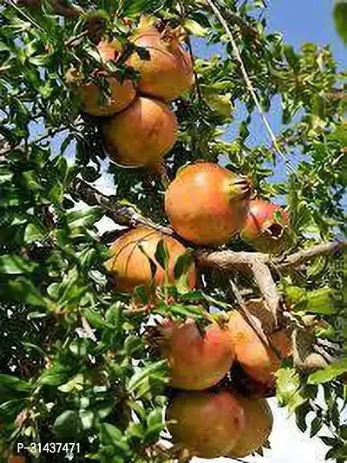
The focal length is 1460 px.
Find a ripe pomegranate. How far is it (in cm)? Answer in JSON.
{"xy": [140, 257], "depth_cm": 158.0}
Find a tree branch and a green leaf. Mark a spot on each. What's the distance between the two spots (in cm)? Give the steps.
Tree branch: at (217, 256), depth: about 162.6 cm
Green leaf: at (289, 388), depth: about 142.3 cm
Difference across the image: about 14.1 cm
Depth difference = 162.6 - 142.3 = 20.3 cm
Total distance = sqrt(difference across the image^2 + depth difference^2) = sqrt(14.1^2 + 20.3^2) = 24.7 cm
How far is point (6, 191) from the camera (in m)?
1.485
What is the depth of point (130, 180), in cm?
177.9
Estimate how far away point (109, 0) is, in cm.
155.2
